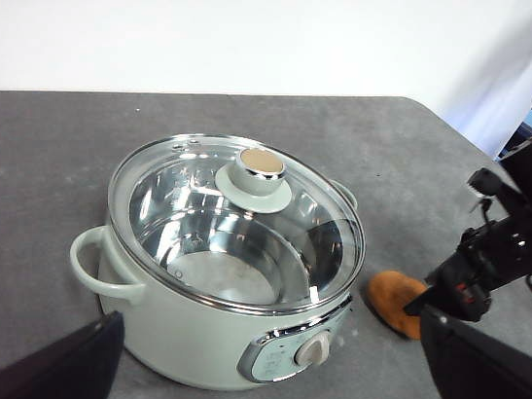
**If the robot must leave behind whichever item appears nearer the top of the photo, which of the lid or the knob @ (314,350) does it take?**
The knob

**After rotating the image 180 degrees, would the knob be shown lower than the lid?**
No

